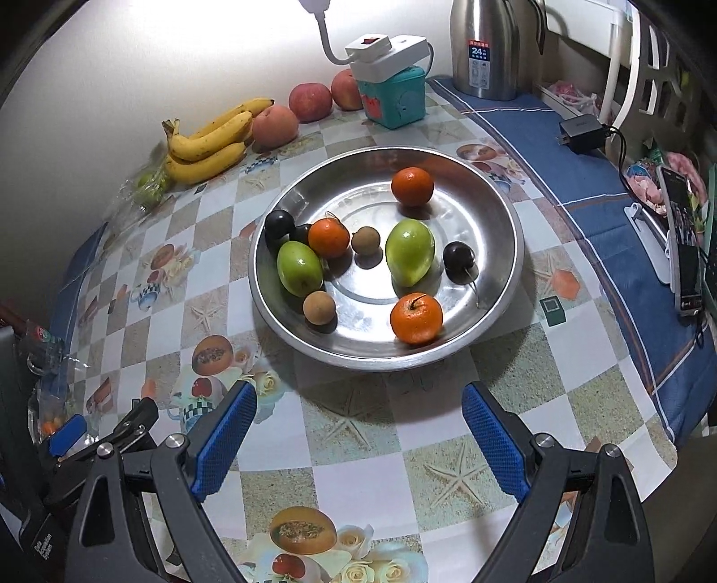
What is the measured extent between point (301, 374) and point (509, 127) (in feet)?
1.40

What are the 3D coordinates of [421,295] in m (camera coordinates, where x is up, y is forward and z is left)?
(0.009, 0.185, -0.044)

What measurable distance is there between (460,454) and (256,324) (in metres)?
0.20

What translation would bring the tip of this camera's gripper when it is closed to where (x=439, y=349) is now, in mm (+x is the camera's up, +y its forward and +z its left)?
(11, 34, -50)

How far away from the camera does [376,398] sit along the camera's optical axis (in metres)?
0.19

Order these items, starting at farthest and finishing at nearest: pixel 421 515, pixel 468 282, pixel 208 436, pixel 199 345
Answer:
pixel 199 345 → pixel 468 282 → pixel 421 515 → pixel 208 436

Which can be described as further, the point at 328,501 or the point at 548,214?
the point at 548,214

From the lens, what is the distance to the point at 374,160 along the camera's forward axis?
0.27 m

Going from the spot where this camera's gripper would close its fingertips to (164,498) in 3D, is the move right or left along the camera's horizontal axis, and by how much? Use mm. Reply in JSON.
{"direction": "left", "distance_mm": 49}

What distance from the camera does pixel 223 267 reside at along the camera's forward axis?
0.28 meters

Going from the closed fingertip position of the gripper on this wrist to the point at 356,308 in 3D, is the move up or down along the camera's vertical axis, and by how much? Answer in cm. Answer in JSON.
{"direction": "up", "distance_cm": 3.6}

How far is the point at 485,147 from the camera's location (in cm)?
27.8

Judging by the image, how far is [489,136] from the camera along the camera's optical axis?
0.28 meters

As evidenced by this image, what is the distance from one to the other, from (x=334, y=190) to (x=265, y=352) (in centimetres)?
18.2

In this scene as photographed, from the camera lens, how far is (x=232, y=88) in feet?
1.14

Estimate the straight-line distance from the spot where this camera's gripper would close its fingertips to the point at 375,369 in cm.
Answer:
4.1

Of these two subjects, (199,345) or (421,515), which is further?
(199,345)

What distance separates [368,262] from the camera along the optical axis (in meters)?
0.24

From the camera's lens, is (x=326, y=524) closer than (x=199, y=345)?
Yes

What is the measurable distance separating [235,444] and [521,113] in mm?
543

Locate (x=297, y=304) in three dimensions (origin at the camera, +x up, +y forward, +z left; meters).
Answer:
(0.003, 0.230, 0.051)

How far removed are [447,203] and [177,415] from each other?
0.34m

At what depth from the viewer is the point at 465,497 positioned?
0.14 metres

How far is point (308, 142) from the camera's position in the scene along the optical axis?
34.8 centimetres

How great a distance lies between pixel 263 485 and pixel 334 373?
11.0 centimetres

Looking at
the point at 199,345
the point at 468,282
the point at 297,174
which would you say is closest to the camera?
the point at 468,282

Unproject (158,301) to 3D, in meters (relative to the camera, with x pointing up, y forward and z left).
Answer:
(0.009, 0.285, 0.254)
